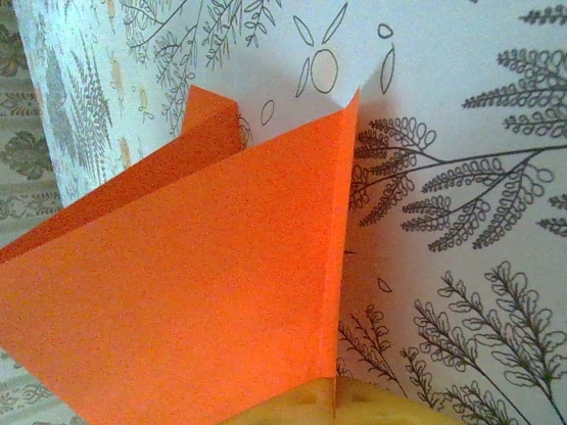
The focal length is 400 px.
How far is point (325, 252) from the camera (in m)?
0.089
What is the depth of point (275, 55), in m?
0.100
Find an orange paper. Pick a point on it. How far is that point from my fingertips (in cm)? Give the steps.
Where the fingertips would meet: at (333, 396), depth ≈ 9.3 cm
Orange paper: at (203, 305), depth ≈ 8.8 cm
Ahead = object depth − fingertip depth = 8.8 − 9.3 = -0.5 cm
Right of the fingertips ≈ -2.9 cm
Down from the fingertips ≈ -2.2 cm
Total distance = √(ahead² + right² + down²) = √((-0.5)² + (-2.9)² + (-2.2)²) = 3.7 cm
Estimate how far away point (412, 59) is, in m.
0.070
